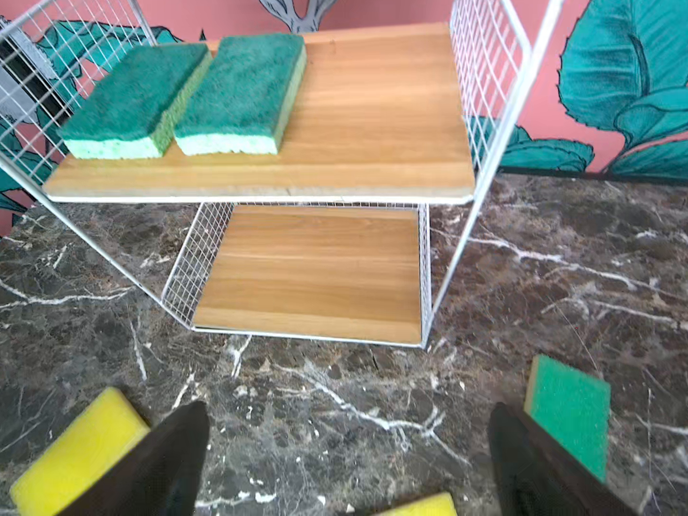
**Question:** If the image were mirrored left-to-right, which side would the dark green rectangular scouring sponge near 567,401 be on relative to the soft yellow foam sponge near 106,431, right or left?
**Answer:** Left

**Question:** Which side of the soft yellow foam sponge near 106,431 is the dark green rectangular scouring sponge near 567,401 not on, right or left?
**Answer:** Left

